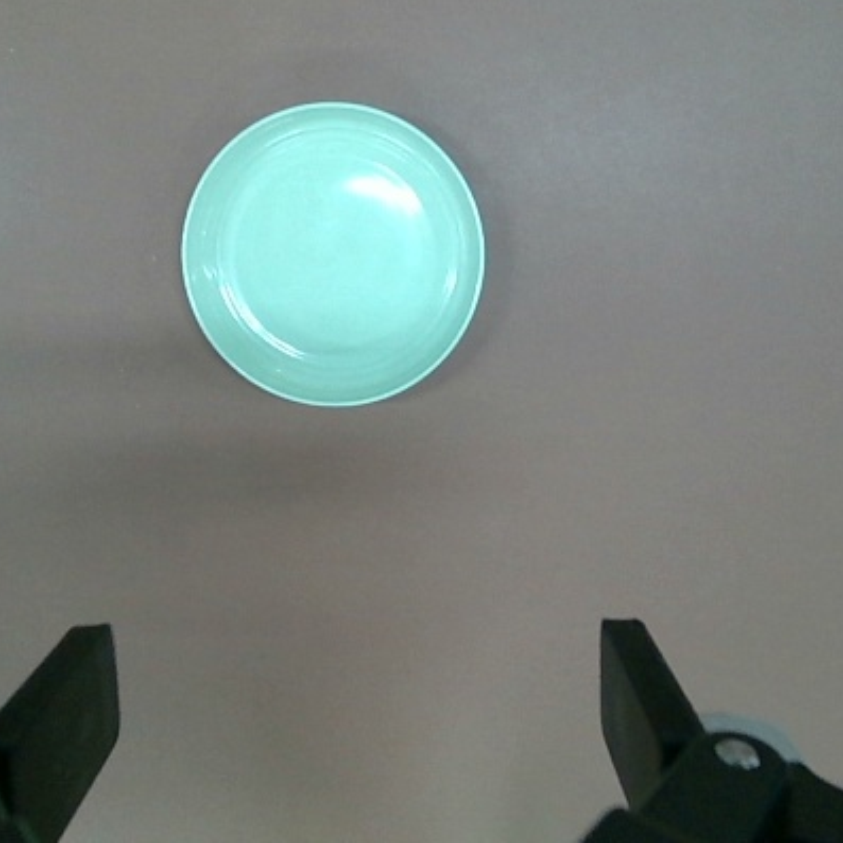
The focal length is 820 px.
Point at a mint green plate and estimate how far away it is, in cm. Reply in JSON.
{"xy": [334, 232], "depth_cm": 55.5}
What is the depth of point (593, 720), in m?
0.605
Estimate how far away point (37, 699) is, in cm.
12.1
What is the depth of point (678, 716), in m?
0.114
